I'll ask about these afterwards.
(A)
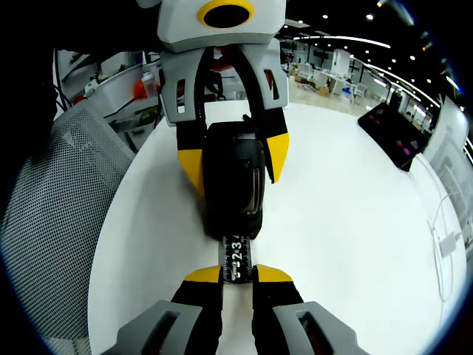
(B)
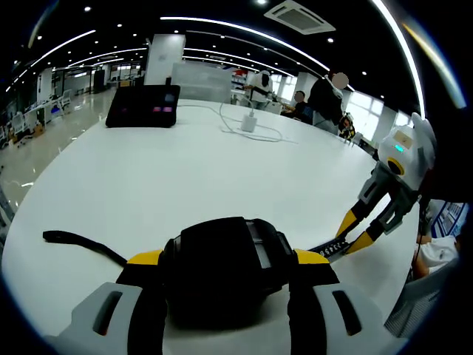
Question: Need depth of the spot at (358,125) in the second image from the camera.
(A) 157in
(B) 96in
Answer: (A) 157in

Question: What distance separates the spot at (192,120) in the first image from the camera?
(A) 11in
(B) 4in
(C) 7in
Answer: (B) 4in

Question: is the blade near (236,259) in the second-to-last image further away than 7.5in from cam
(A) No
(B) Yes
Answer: (A) No

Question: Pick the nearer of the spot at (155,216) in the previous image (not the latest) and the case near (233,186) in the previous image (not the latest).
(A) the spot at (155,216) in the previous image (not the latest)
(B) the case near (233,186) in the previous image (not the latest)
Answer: (B) the case near (233,186) in the previous image (not the latest)

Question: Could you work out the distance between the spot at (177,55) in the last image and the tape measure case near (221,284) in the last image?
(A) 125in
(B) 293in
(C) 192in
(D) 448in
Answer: (C) 192in

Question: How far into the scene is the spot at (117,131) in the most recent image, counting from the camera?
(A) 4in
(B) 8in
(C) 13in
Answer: (C) 13in

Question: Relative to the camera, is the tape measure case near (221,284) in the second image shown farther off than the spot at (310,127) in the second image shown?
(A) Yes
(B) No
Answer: (B) No

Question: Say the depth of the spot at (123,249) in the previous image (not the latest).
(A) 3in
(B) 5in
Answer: (B) 5in

